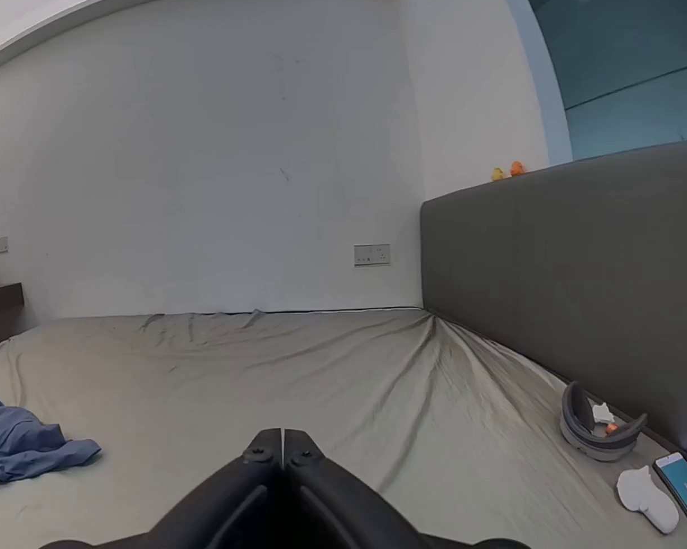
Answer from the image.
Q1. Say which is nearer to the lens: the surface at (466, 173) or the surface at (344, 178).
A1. the surface at (466, 173)

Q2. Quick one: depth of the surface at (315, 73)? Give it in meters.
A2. ~1.38 m

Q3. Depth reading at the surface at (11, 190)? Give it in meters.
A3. ~1.11 m

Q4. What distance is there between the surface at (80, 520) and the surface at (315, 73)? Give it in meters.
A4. ~1.75 m

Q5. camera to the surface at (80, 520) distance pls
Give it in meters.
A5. ~0.22 m

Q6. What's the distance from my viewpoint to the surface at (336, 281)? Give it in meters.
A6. ~1.49 m

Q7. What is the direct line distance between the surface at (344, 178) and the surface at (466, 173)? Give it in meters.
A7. ~0.56 m

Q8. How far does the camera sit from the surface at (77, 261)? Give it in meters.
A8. ~1.25 m

